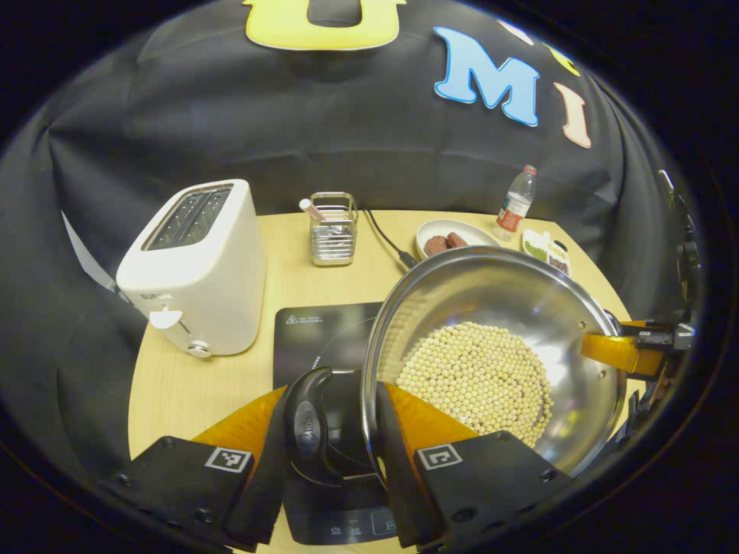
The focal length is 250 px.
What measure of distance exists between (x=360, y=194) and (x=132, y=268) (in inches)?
19.79

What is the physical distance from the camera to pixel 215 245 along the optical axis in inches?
7.70

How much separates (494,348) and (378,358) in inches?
6.06

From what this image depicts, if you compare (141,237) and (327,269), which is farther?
(327,269)

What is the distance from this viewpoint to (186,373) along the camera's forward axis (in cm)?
24.4

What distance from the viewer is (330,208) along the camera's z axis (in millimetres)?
451

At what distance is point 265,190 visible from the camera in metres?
0.48

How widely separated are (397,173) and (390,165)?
30mm

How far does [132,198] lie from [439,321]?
2.232ft

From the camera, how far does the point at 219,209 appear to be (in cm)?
24.8

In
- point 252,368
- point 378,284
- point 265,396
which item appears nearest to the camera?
point 265,396

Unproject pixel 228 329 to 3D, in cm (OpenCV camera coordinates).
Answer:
(-15.6, 6.8, 23.6)

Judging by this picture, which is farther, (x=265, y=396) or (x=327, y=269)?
(x=327, y=269)

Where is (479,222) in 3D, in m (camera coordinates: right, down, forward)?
(0.318, -0.171, 0.634)

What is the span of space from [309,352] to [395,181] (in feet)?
1.58

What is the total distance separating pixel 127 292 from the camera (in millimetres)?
150

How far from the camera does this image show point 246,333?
0.885 feet

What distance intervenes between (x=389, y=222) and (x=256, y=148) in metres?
0.35

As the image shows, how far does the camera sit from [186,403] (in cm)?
21.3

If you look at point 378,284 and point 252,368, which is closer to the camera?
point 252,368

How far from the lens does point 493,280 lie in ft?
0.77

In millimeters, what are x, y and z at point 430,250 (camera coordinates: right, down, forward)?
(124, -60, 482)

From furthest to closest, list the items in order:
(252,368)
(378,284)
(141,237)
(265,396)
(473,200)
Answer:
1. (473,200)
2. (378,284)
3. (252,368)
4. (141,237)
5. (265,396)
